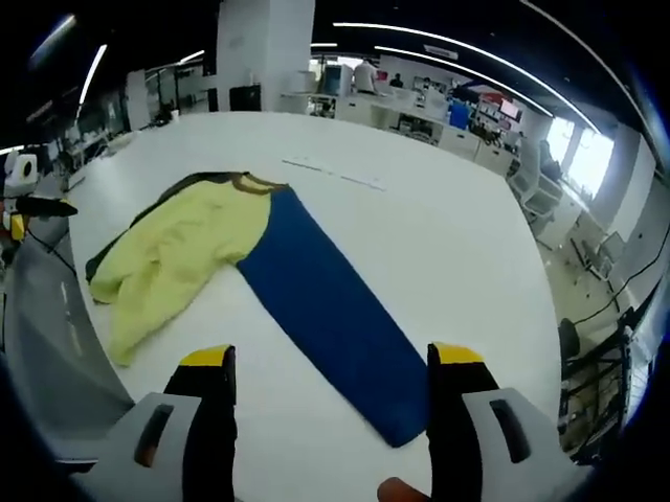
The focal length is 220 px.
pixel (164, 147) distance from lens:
68 cm
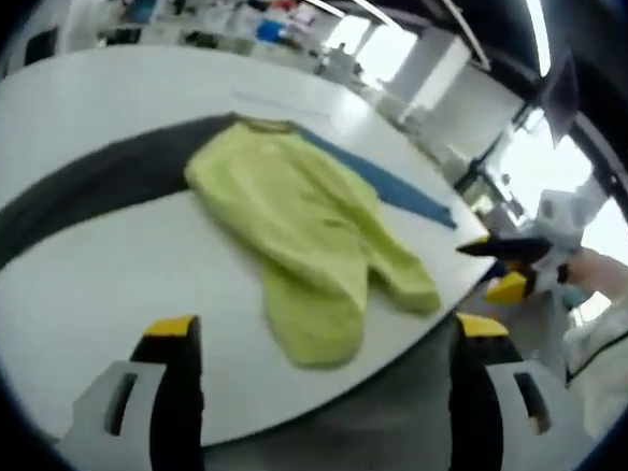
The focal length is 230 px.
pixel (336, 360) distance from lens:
18 cm
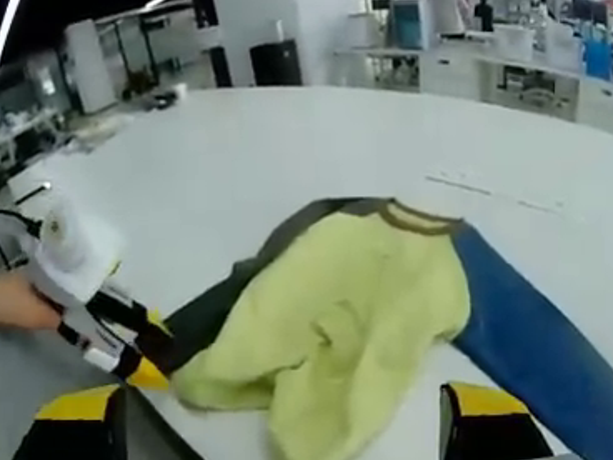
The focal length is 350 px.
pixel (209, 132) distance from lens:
106 cm
